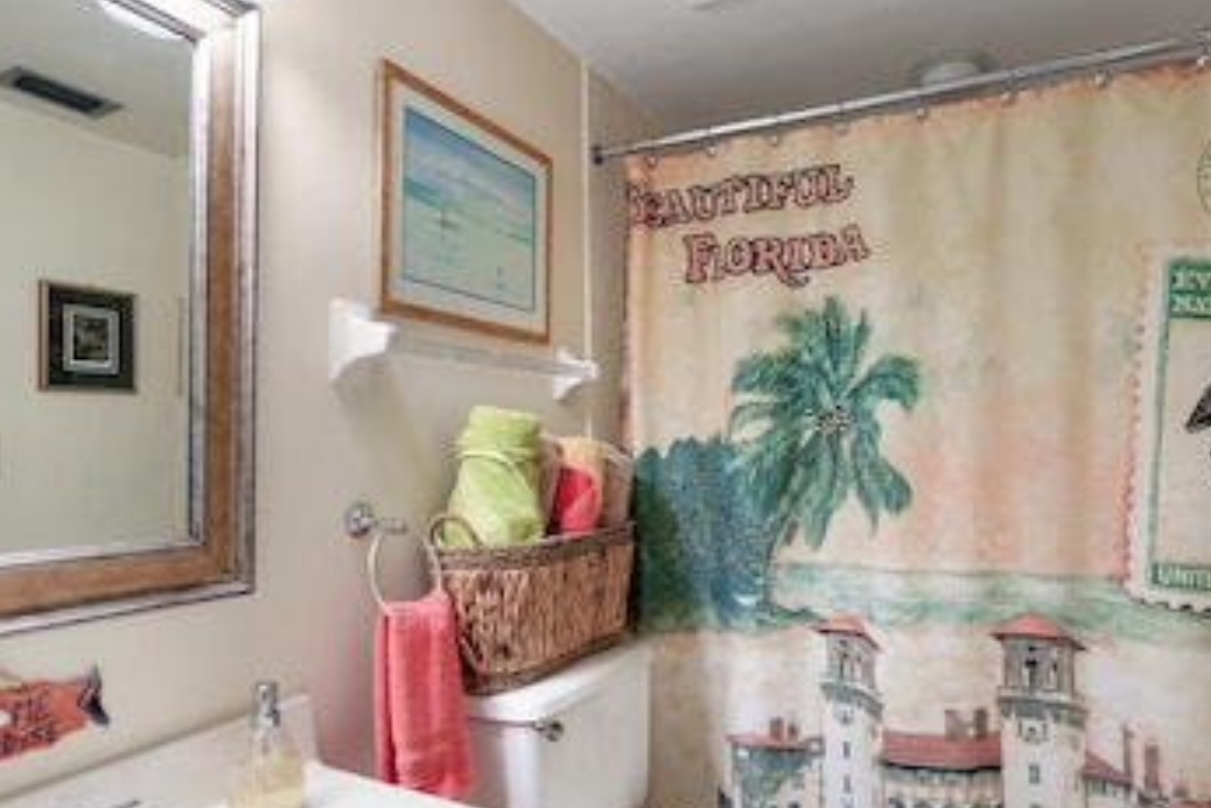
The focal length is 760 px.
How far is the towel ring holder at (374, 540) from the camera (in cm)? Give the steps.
Edges: (352, 502), (386, 608)
Real size ~ 17.3 cm
Apparent size = sqrt((386 - 352)**2 + (608 - 502)**2) = 111 px
Distance = focal length * real size / apparent size = 760 * 17.3 / 111 = 118.5 cm
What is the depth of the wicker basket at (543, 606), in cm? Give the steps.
Edges: (429, 561), (634, 561)
Real size ~ 32.5 cm
Apparent size = 634 - 429 = 205 px
Distance = focal length * real size / apparent size = 760 * 32.5 / 205 = 120.5 cm
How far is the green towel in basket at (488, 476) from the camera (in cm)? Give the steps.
Edges: (494, 406), (494, 547)
Real size ~ 23.2 cm
Apparent size = 547 - 406 = 141 px
Distance = focal length * real size / apparent size = 760 * 23.2 / 141 = 125.0 cm
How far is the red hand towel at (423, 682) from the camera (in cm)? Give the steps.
Edges: (431, 590), (447, 799)
Real size ~ 29.8 cm
Apparent size = sqrt((447 - 431)**2 + (799 - 590)**2) = 210 px
Distance = focal length * real size / apparent size = 760 * 29.8 / 210 = 107.8 cm
